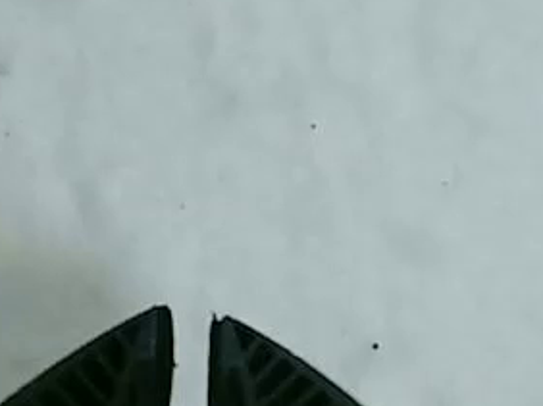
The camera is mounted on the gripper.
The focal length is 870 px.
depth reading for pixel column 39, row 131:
6 inches
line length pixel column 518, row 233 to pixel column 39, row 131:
3 inches
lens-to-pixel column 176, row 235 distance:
6 inches
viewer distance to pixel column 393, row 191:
6 inches
